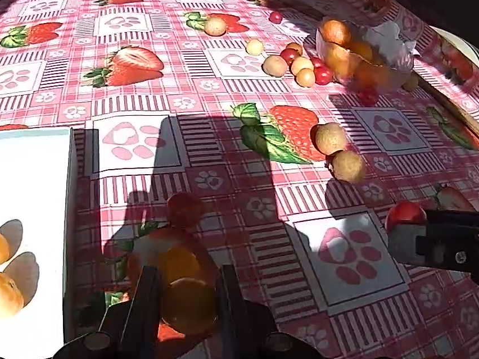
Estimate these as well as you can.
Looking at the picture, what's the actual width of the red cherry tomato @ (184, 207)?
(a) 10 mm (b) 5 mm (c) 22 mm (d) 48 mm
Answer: (c) 22 mm
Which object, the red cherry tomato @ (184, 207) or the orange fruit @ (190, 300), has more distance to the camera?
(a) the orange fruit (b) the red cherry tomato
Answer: (b) the red cherry tomato
